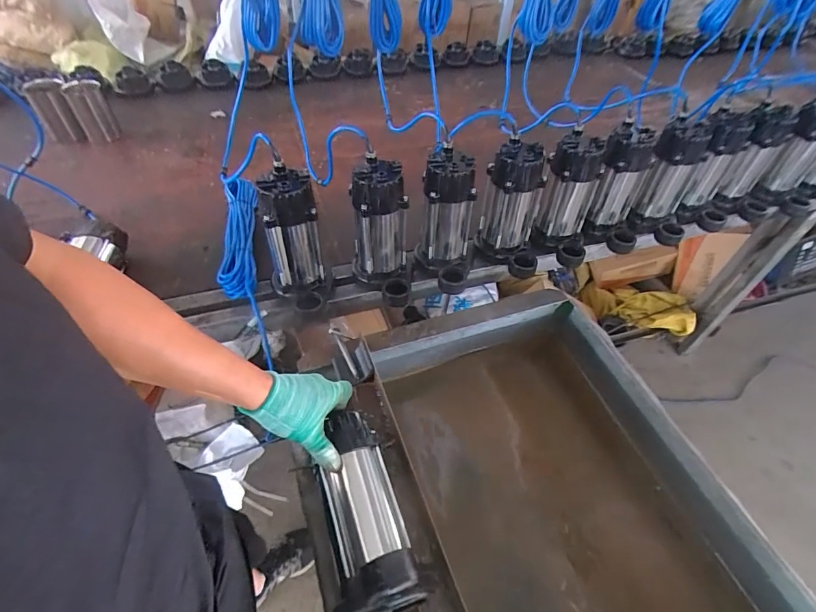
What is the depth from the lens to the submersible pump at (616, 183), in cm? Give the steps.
Opposite edges: (643, 126), (613, 249)
True size across the view ≈ 27.2 cm
Apparent size = √((643 - 613)² + (249 - 126)²) = 127 px
Focal length ≈ 420 px
Depth = focal length · true size / apparent size = 420 · 27.2 / 127 = 90.0 cm
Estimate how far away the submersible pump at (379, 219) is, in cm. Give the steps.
Opposite edges: (388, 160), (389, 304)
True size across the view ≈ 27.4 cm
Apparent size = √((389 - 388)² + (304 - 160)²) = 144 px
Depth = focal length · true size / apparent size = 420 · 27.4 / 144 = 79.9 cm
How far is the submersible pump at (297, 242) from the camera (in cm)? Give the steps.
Opposite edges: (275, 153), (306, 311)
True size across the view ≈ 28.4 cm
Apparent size = √((306 - 275)² + (311 - 153)²) = 161 px
Depth = focal length · true size / apparent size = 420 · 28.4 / 161 = 74.1 cm
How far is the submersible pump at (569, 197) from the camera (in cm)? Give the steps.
Opposite edges: (580, 129), (548, 248)
True size across the view ≈ 25.7 cm
Apparent size = √((580 - 548)² + (248 - 129)²) = 123 px
Depth = focal length · true size / apparent size = 420 · 25.7 / 123 = 87.8 cm
